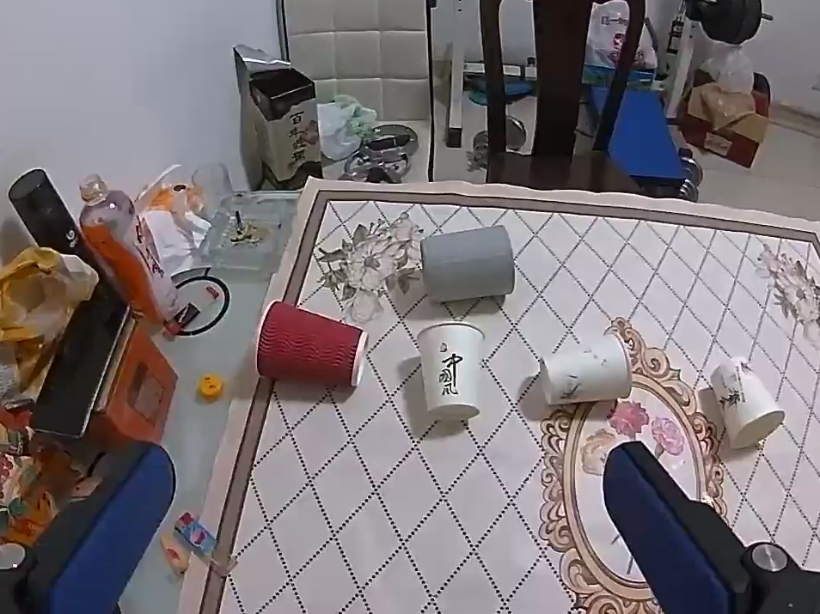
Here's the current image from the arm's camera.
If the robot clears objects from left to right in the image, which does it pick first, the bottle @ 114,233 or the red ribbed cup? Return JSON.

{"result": "the bottle"}

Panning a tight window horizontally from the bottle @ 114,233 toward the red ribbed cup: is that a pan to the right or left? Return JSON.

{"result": "right"}

